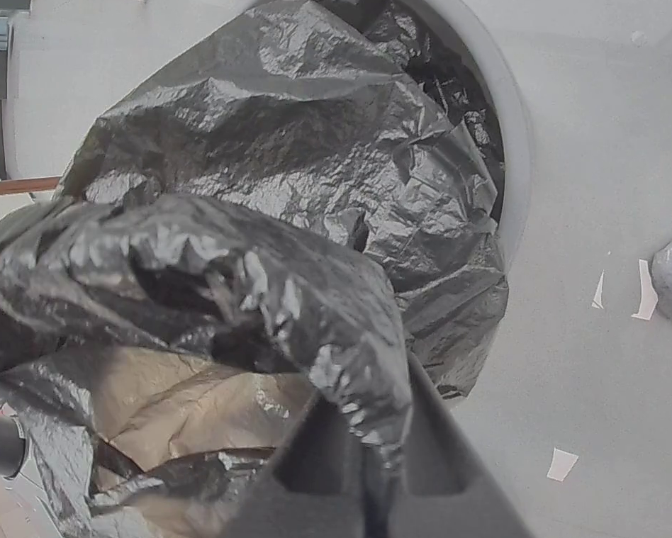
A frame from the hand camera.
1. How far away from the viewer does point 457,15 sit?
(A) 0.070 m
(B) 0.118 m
B
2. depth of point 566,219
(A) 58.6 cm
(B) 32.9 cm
B
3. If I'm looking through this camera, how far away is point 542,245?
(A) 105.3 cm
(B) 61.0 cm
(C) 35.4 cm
C
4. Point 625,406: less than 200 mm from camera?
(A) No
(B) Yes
A
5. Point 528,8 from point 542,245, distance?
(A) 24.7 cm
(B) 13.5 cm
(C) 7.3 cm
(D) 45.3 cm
A
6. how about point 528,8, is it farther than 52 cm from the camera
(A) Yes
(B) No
B
